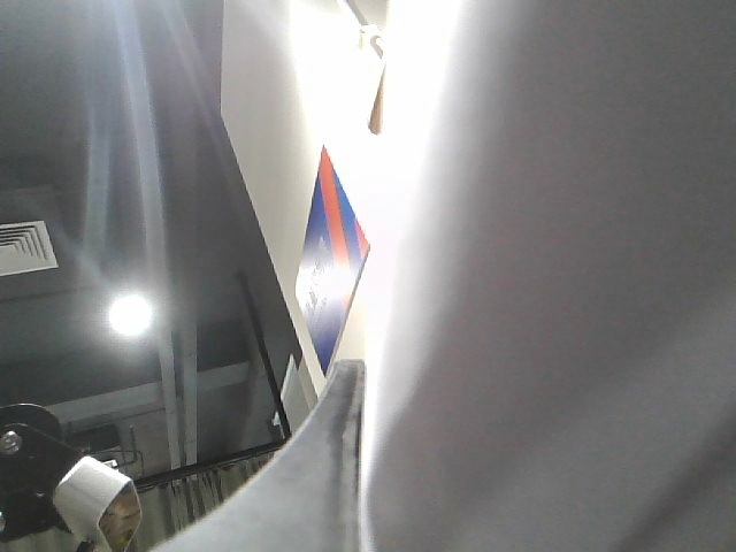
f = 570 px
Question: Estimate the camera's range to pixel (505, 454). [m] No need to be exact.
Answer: 0.09 meters

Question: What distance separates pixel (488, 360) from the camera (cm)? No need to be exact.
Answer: 9 centimeters

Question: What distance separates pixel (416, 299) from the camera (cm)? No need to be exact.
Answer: 11 centimeters

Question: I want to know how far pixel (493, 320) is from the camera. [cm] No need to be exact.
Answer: 9 centimeters

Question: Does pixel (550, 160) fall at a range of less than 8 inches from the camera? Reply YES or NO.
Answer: YES

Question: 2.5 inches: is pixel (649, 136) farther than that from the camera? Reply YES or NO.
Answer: YES

